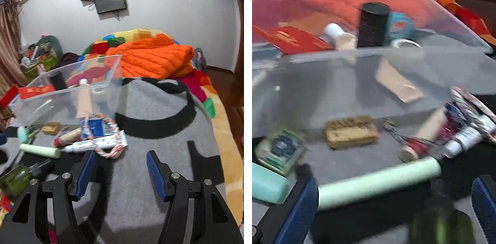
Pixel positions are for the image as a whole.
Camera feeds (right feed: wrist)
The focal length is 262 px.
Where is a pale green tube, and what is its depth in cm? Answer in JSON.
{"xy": [378, 182], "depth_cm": 17.4}
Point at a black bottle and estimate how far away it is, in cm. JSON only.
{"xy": [372, 24], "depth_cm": 19.7}
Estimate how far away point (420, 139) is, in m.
0.209
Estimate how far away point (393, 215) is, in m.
0.170
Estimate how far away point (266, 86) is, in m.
0.162
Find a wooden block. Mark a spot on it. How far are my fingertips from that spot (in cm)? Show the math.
Where the fingertips would meet: pixel (396, 180), depth ≈ 13.1 cm
Wooden block: pixel (351, 130), depth ≈ 20.8 cm
Ahead = object depth − fingertip depth = 20.8 − 13.1 = 7.7 cm
Right of the fingertips ≈ -3.6 cm
Down from the fingertips ≈ -2.0 cm
Straight-line distance = √(ahead² + right² + down²) = √(7.7² + (-3.6)² + (-2.0)²) = 8.7 cm
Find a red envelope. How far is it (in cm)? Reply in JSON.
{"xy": [287, 36], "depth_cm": 21.5}
